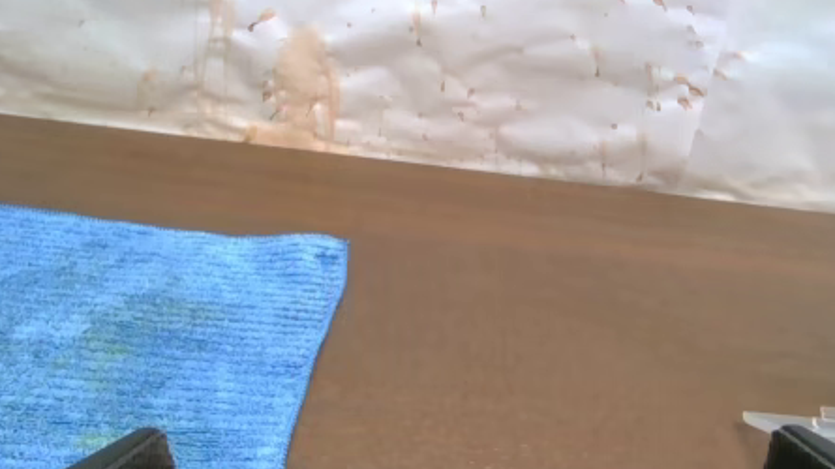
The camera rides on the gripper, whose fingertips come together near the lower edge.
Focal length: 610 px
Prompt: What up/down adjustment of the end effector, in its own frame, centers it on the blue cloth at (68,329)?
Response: Shift 12.2 centimeters down.

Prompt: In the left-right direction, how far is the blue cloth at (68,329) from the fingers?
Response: My estimate is 23.0 centimeters left.

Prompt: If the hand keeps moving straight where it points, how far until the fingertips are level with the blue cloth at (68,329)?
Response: Roughly 19.6 centimeters.

